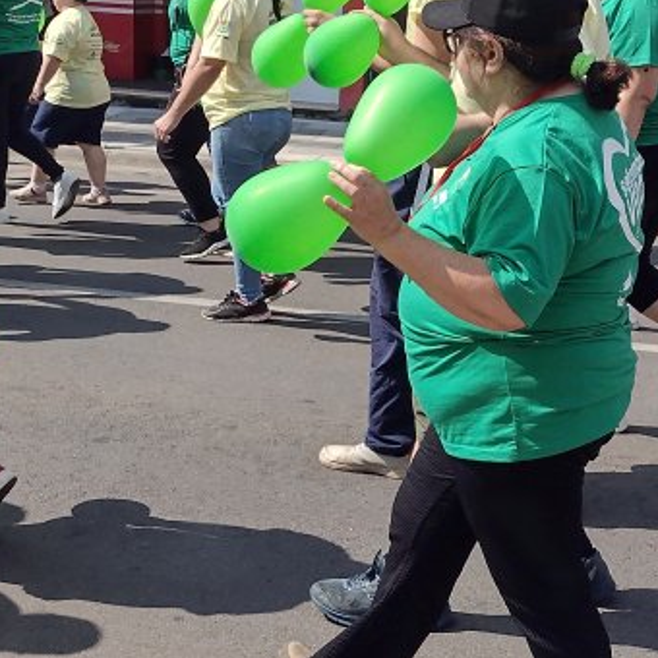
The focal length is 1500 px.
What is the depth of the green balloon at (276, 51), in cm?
439.8
